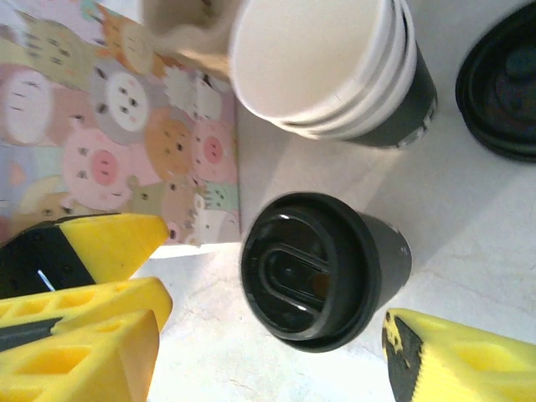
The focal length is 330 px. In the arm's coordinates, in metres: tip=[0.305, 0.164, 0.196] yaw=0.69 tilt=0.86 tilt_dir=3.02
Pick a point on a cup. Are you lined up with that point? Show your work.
Cup: pixel (324, 263)
Going straight down, the gripper lands at: (378, 289)
Gap right in the image ≈ -0.021 m
Gap up in the image ≈ 0.014 m
Image right, in the arm's axes = (cos(yaw), sin(yaw)) = (cos(0.69), sin(0.69)) = (0.771, 0.637)
Image up, in the arm's axes = (-sin(yaw), cos(yaw)) = (-0.637, 0.771)
Move = gap right · image right + gap up · image up = -0.021 · (0.771, 0.637) + 0.014 · (-0.637, 0.771) = (-0.025, -0.003) m
Target = tip + move = (0.305, 0.164) + (-0.025, -0.003) = (0.280, 0.161) m
Length of the move = √((-0.025)² + (-0.003)²) = 0.025 m
Lined up (within 0.02 m)? 0.025 ≥ 0.02, so no
